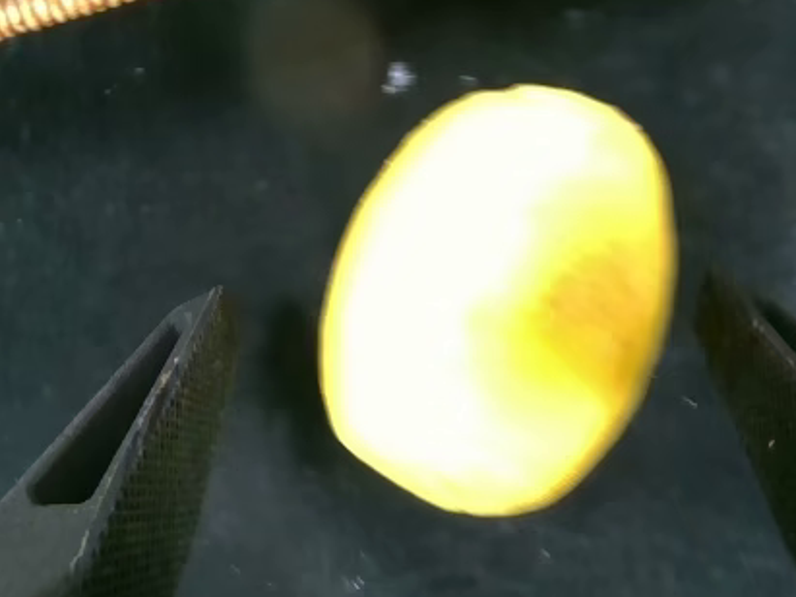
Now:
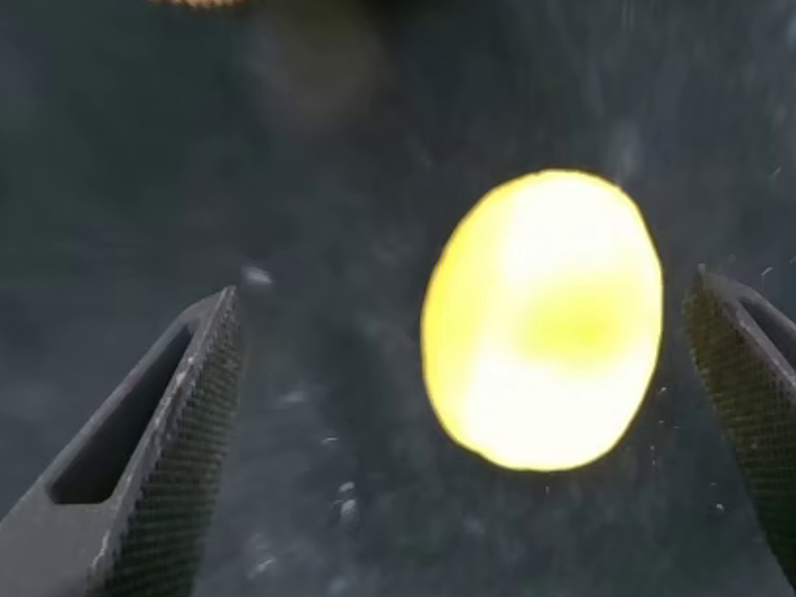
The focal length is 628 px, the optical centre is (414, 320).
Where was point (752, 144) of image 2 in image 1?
out of view
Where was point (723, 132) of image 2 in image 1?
out of view
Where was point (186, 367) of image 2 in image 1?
on the gripper
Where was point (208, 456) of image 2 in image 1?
on the gripper
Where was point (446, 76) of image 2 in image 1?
out of view
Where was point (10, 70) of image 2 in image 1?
out of view
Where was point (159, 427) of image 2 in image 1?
on the gripper
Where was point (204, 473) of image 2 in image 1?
on the gripper
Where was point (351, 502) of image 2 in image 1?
out of view
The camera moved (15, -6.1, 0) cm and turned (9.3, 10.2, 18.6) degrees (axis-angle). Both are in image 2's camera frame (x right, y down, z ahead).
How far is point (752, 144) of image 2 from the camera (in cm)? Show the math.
In image 1: out of view, so can't triangulate
Estimated depth ≈ 22.9 cm
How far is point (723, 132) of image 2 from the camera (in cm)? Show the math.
In image 1: out of view, so can't triangulate
Estimated depth ≈ 22.5 cm
